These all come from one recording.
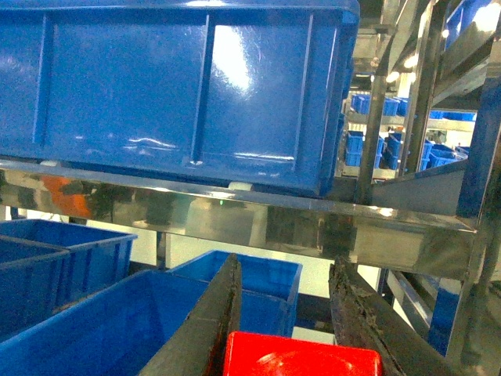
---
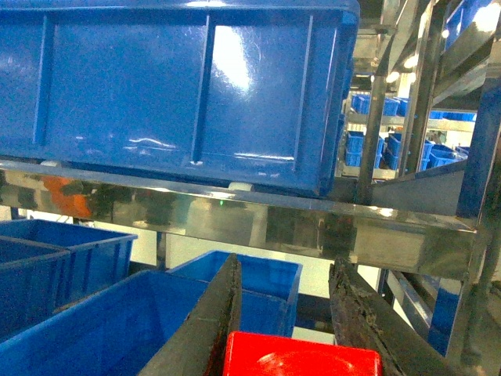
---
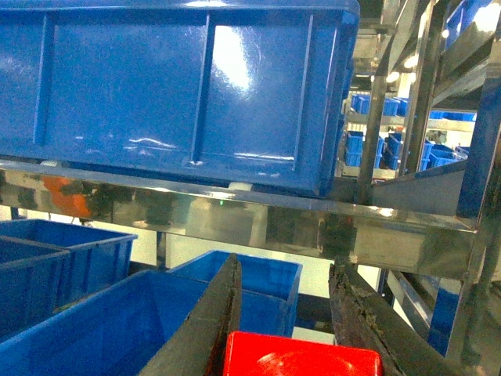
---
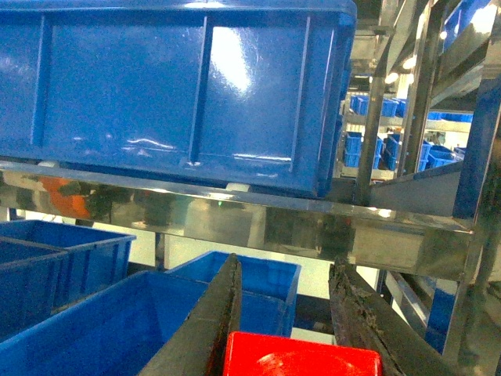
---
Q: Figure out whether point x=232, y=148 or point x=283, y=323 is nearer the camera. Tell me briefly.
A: Point x=232, y=148 is closest.
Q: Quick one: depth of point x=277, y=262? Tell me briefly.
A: About 106.5 cm from the camera.
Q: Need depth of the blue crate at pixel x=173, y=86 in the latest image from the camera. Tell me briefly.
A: Its depth is about 32.0 cm.
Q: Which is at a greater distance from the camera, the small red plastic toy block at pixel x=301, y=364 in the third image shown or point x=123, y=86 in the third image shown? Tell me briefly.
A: That would be point x=123, y=86 in the third image shown.
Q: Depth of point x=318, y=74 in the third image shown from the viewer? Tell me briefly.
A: Looks like 29.0 cm.
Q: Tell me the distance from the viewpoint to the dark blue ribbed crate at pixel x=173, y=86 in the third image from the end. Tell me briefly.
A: Close to 32.0 cm.
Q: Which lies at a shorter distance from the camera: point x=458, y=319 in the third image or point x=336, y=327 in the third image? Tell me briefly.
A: The nearer one is point x=336, y=327 in the third image.
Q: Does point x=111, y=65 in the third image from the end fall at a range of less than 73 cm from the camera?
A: yes
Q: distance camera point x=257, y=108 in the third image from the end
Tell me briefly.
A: Approximately 30.3 cm.
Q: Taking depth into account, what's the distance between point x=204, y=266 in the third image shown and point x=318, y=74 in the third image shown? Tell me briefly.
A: I'd say 81.6 cm.
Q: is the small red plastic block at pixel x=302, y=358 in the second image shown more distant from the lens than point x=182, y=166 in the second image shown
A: no
